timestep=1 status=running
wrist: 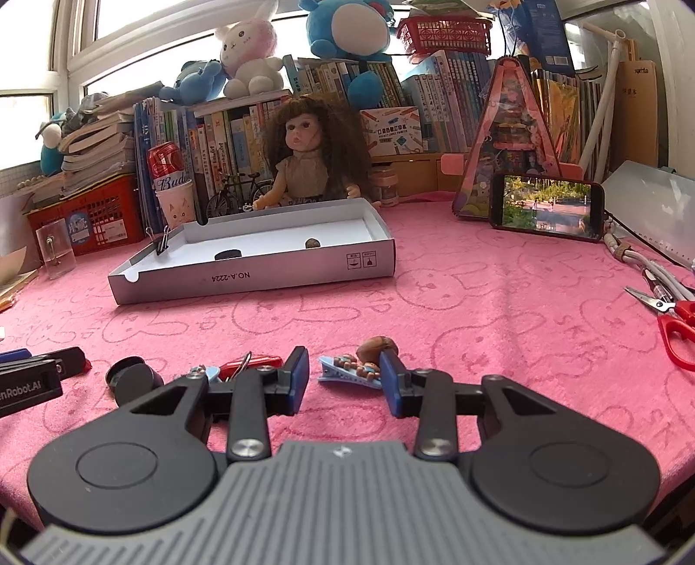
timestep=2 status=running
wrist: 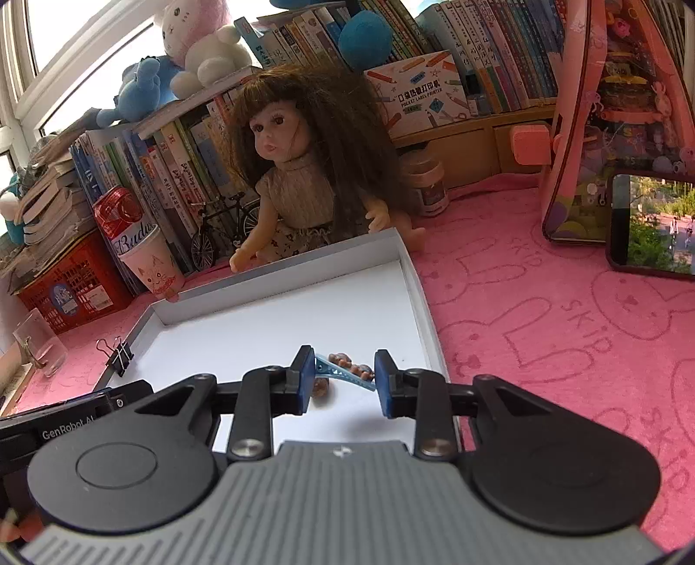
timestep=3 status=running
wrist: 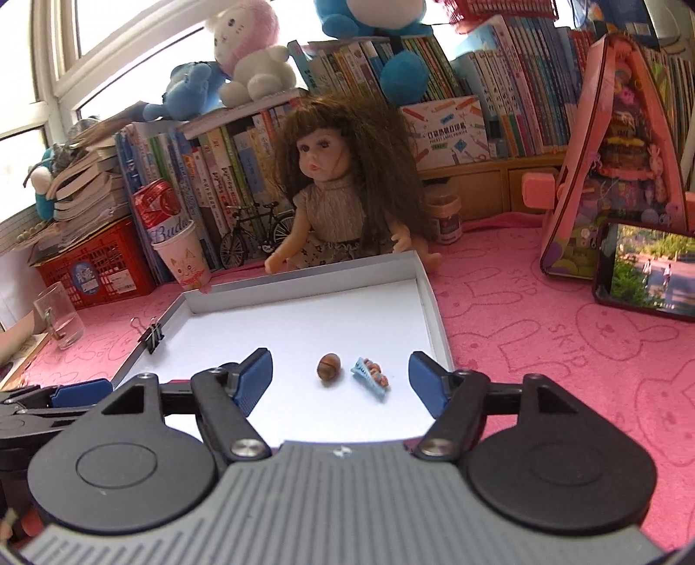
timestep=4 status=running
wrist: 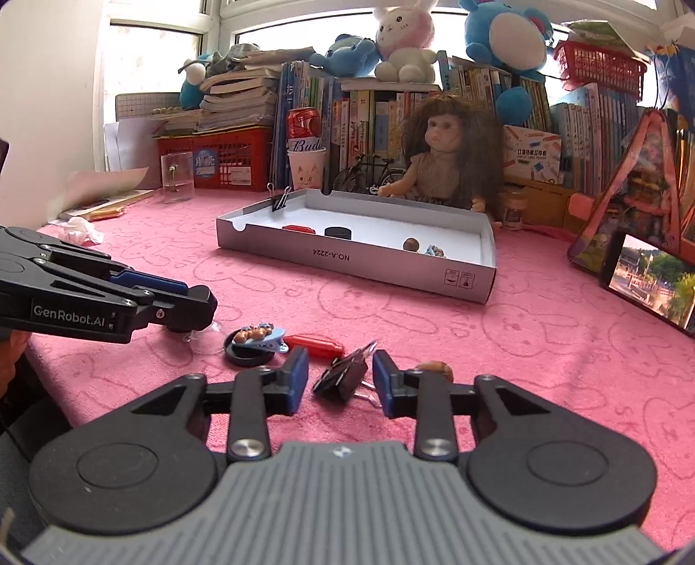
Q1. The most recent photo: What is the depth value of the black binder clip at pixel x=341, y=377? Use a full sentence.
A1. Relative to the camera, the black binder clip at pixel x=341, y=377 sits at a depth of 16.3 cm.

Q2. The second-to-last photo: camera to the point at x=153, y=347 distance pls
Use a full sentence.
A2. The camera is separated from the point at x=153, y=347 by 31.5 cm.

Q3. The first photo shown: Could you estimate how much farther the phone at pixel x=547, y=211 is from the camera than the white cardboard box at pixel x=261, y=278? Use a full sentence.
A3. How much farther the phone at pixel x=547, y=211 is than the white cardboard box at pixel x=261, y=278 from the camera: 7.4 cm.

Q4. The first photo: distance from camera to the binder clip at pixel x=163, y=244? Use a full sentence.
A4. The binder clip at pixel x=163, y=244 lies at roughly 41.0 cm from the camera.

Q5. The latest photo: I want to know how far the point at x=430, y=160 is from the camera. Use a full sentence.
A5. Relative to the camera, the point at x=430, y=160 sits at a depth of 51.5 cm.

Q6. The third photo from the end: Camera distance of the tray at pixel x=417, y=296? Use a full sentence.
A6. The camera's distance to the tray at pixel x=417, y=296 comes out to 21.4 cm.

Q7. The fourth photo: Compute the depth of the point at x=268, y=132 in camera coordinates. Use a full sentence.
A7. The camera sees the point at x=268, y=132 at a depth of 66.7 cm.

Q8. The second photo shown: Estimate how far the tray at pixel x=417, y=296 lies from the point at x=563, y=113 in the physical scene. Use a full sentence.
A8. The tray at pixel x=417, y=296 lies at a distance from the point at x=563, y=113 of about 21.4 cm.

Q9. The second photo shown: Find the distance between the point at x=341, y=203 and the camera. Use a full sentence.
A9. The photo places the point at x=341, y=203 at a depth of 33.6 cm.

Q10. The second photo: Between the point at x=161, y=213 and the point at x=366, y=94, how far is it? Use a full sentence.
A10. The distance from the point at x=366, y=94 to the point at x=161, y=213 is 36.1 cm.

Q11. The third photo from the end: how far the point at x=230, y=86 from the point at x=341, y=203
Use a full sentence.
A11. As the crow flies, the point at x=230, y=86 to the point at x=341, y=203 is 23.8 cm.

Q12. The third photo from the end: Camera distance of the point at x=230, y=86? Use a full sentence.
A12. The depth at the point at x=230, y=86 is 36.5 cm.

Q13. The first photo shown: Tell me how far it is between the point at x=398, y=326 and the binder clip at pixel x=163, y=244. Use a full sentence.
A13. The straight-line distance between the point at x=398, y=326 and the binder clip at pixel x=163, y=244 is 35.9 cm.

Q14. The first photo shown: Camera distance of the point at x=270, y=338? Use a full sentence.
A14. Looking through the camera, the point at x=270, y=338 is about 22.6 cm away.

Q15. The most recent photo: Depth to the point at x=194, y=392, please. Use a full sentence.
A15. The camera's distance to the point at x=194, y=392 comes out to 7.7 cm.

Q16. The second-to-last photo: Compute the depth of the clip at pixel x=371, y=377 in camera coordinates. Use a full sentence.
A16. The z-distance from the camera to the clip at pixel x=371, y=377 is 23.2 cm.

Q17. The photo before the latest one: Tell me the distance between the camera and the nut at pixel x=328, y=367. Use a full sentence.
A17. The photo places the nut at pixel x=328, y=367 at a depth of 24.9 cm.

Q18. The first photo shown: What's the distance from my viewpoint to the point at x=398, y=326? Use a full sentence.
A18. The camera's distance to the point at x=398, y=326 comes out to 22.4 cm.

